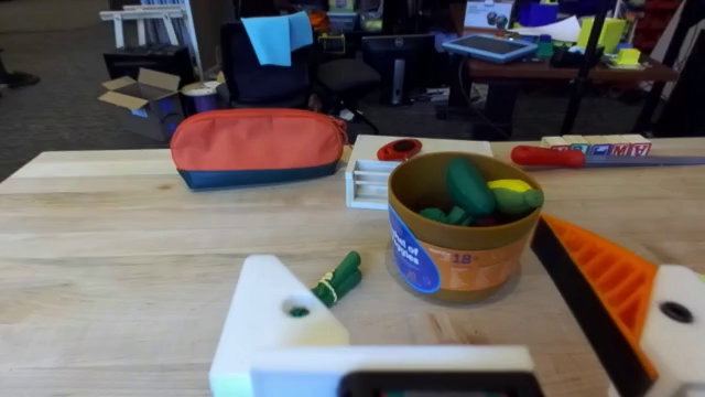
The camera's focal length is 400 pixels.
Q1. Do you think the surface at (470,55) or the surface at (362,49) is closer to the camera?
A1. surface at (470,55)

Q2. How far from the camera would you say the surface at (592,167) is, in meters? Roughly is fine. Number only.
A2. 0.6

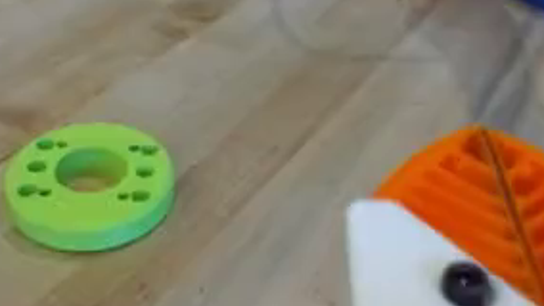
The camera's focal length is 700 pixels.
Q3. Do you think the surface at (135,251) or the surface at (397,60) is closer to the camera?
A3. surface at (135,251)

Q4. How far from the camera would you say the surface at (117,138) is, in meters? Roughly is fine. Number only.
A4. 0.4

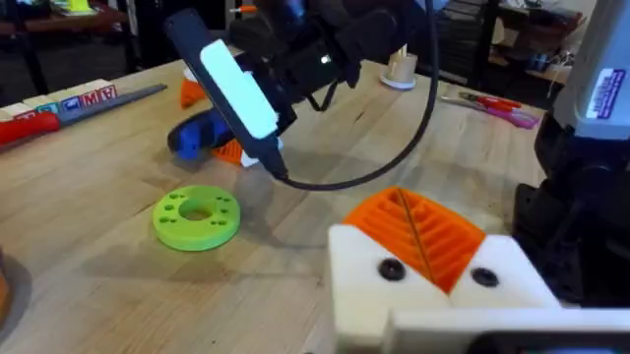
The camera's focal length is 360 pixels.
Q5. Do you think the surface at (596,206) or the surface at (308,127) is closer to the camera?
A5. surface at (596,206)

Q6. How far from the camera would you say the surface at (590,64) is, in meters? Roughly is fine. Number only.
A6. 0.3

